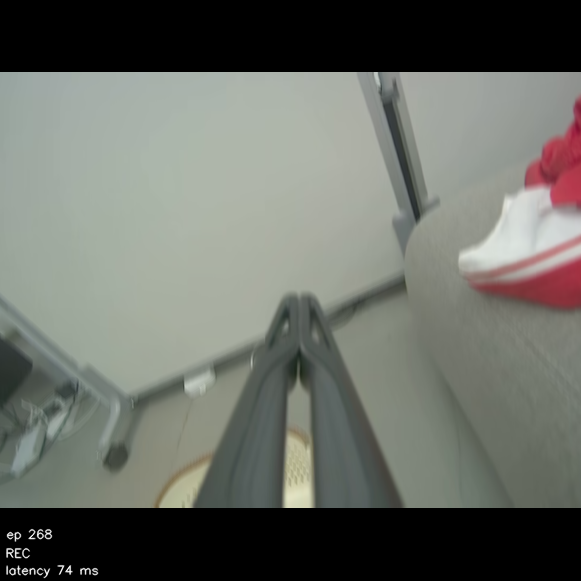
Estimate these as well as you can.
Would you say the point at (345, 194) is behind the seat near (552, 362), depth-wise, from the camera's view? Yes.
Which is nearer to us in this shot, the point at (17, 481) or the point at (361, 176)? The point at (361, 176).
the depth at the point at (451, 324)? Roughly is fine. 0.32 m.
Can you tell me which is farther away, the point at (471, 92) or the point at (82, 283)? The point at (82, 283).
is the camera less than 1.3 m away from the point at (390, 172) Yes.
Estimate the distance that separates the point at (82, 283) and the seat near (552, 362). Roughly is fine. 0.87 m.
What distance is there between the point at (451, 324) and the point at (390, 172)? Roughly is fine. 0.44 m.
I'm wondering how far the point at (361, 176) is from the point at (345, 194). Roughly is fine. 0.05 m.
